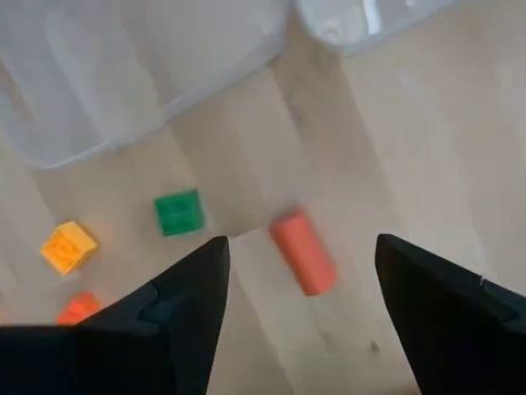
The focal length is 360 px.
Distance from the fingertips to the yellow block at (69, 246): 26.5 centimetres.
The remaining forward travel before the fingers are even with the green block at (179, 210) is 16.4 centimetres.
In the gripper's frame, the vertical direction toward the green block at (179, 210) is down.
